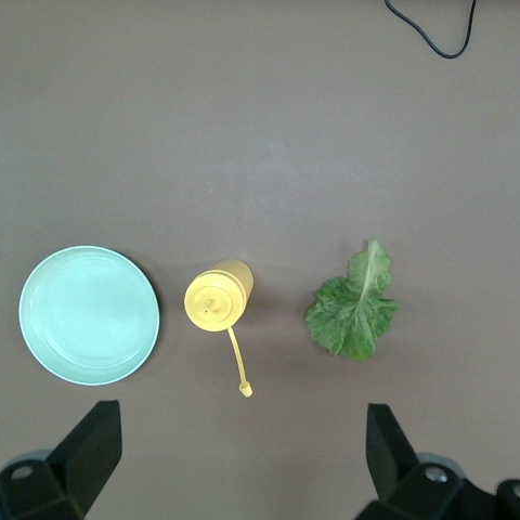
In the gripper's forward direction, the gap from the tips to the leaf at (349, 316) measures 41.1 cm.
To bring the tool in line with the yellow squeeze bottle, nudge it left.
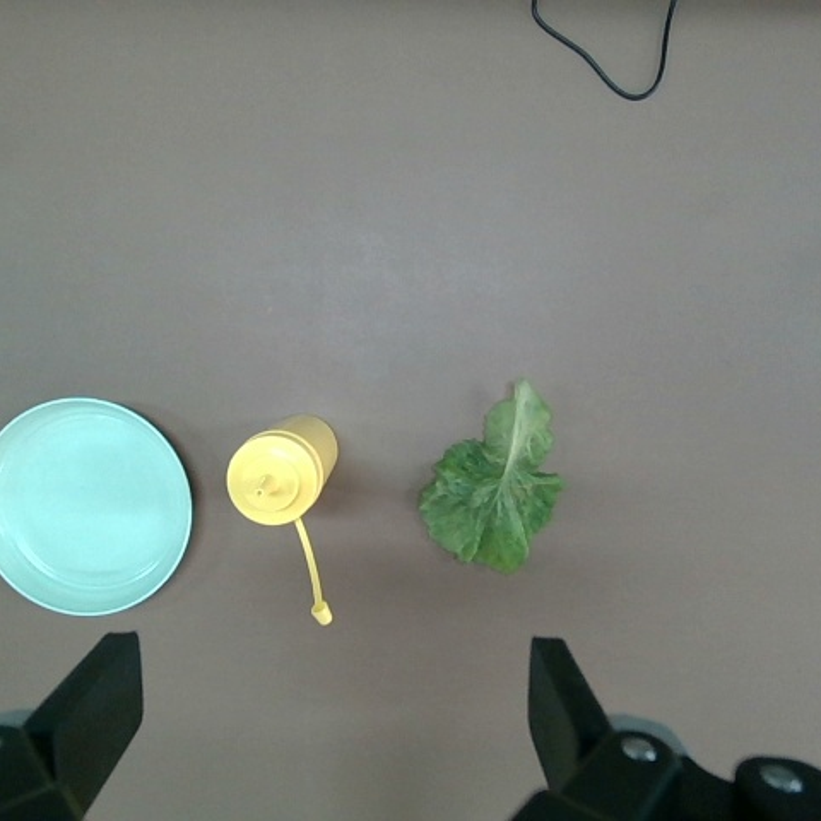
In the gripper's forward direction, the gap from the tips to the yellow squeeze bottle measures 27.6 cm.
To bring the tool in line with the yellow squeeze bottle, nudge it left.
